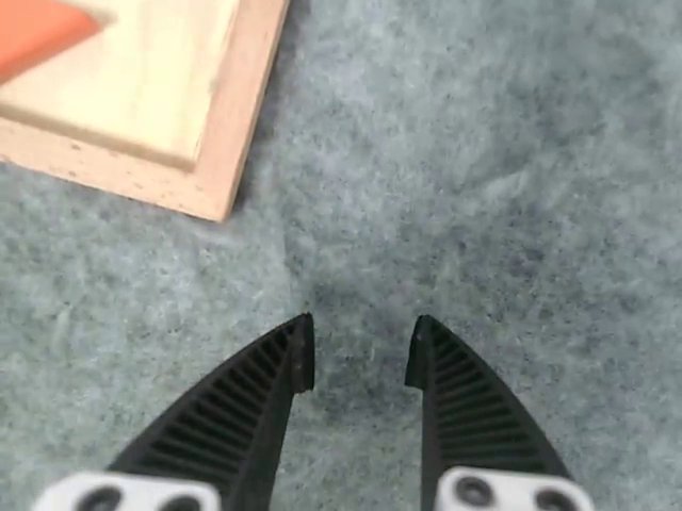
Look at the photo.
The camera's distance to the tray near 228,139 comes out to 0.11m.
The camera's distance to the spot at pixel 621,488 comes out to 0.14m.
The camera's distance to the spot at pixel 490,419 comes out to 0.09m.
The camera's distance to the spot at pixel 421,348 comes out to 0.11m.
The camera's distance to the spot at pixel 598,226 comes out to 0.13m.
